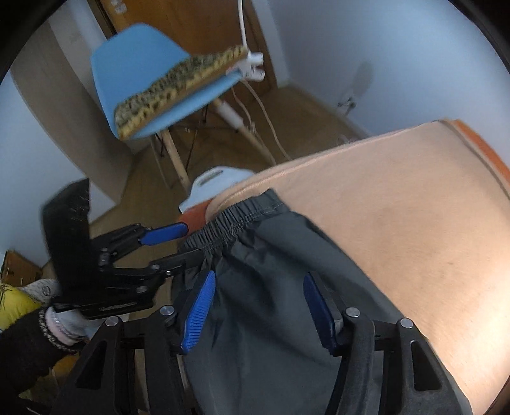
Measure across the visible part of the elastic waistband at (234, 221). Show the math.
Actual span ≈ 11.5 cm
Opposite edges: (180, 251), (278, 198)
Span in pixels = √((278 − 180)² + (251 − 198)²) = 111 px
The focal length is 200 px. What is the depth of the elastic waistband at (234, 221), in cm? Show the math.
Distance from the camera = focal length × actual span / span in pixels = 200 × 11.5 / 111 = 20.7 cm
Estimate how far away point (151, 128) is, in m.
0.354
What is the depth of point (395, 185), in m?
0.182
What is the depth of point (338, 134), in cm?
74.0
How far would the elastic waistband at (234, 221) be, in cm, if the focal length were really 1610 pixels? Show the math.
Distance from the camera = focal length × actual span / span in pixels = 1610 × 11.5 / 111 = 166.8 cm
